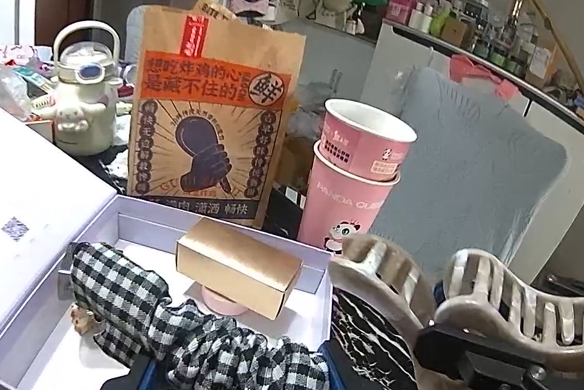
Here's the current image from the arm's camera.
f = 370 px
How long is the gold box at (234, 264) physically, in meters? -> Roughly 0.102 m.
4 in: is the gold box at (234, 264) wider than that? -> No.
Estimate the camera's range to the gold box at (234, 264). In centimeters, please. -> Roughly 30.0 cm.
